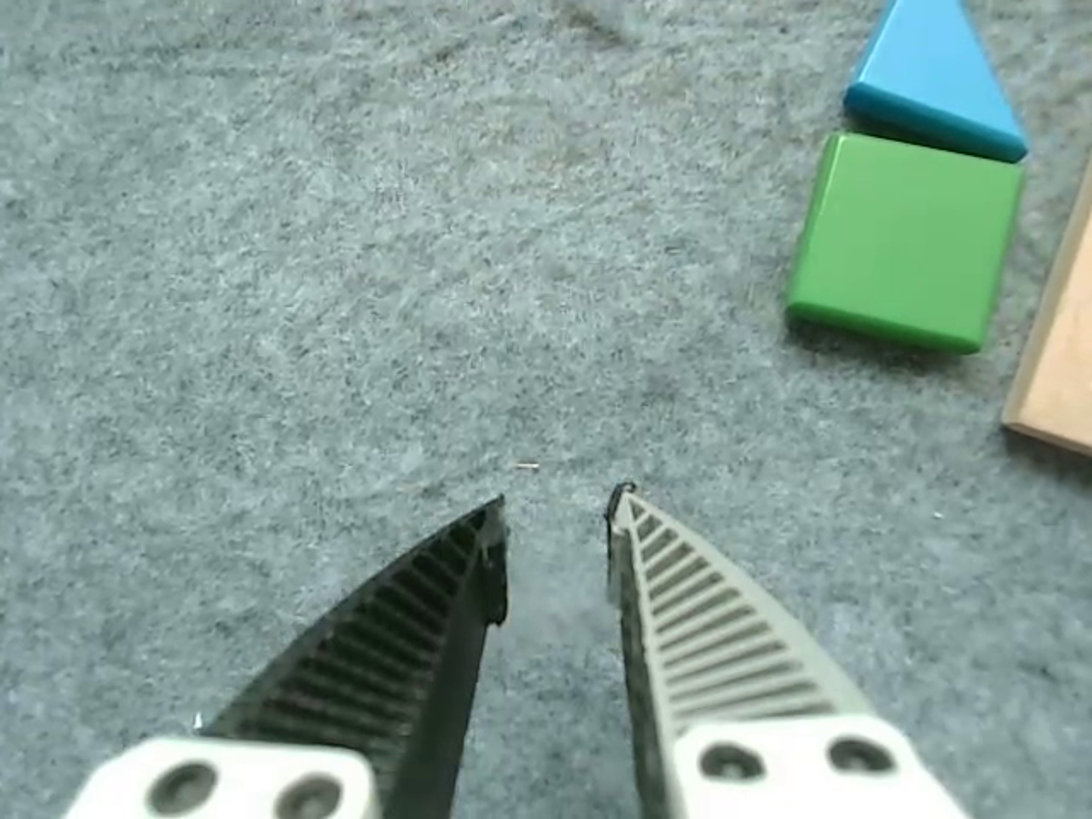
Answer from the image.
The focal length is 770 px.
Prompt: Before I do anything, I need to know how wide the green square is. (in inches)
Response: ~1.4 inches.

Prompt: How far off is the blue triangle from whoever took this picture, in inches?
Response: ~5.7 inches.

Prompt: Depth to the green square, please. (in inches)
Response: ~5.5 inches.

